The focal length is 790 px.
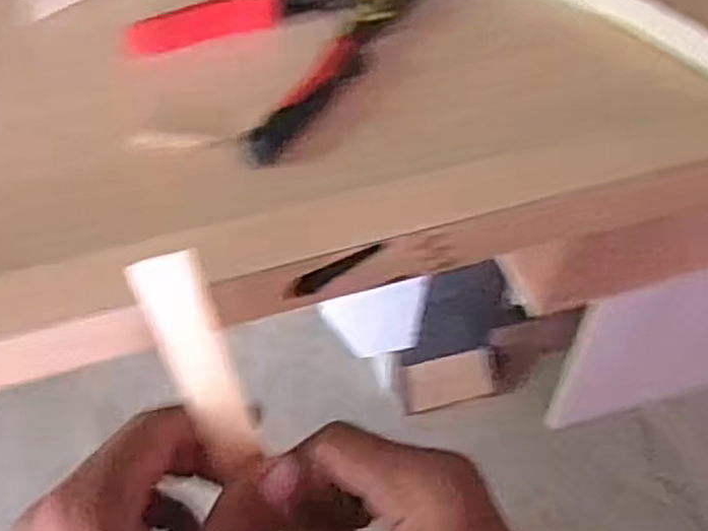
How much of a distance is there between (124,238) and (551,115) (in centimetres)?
25.2

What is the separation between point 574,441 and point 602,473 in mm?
89

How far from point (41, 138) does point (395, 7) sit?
23.7 cm

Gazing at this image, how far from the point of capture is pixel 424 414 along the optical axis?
168.3 centimetres

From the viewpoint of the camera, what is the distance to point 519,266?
3.289 ft

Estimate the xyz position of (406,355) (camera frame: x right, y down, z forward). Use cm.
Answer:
(10.6, 19.1, 166.9)

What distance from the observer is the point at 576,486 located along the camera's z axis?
5.896ft

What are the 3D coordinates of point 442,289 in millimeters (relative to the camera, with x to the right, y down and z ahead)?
(168, 49, 1564)

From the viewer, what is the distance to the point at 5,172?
1.452 feet

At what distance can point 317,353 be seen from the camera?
1704mm

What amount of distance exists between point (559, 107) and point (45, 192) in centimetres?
29.7

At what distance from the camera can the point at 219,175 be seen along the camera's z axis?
1.520 ft

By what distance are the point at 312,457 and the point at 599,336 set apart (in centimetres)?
129.1

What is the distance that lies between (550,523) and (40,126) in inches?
64.10

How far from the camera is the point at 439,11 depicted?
513mm

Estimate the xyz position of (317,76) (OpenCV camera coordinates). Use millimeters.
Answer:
(-23, -111, 475)

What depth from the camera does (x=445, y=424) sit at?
5.529 ft

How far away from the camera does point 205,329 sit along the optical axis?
29.9 cm
